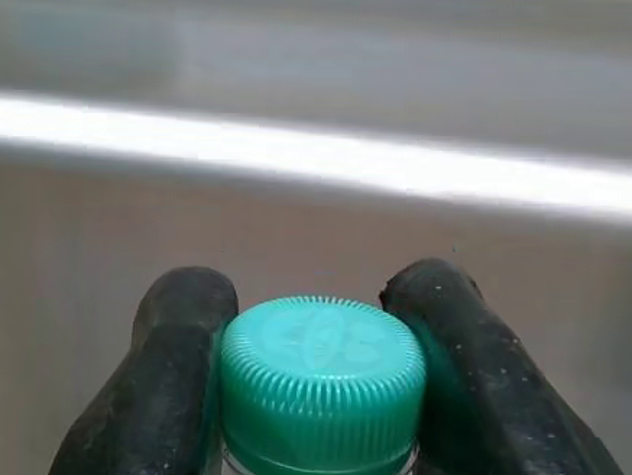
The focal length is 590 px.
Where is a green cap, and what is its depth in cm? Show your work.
Position in the image: (323, 372)
Opposite edges: (223, 396), (421, 396)
Span in pixels = 421 - 223 = 198 px
Real span ~ 2.5 cm
Distance from the camera = focal length * real span / span in pixels = 590 * 2.5 / 198 = 7.4 cm
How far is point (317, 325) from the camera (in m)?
0.084
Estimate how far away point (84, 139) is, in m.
0.159
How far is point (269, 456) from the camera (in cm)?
7.4
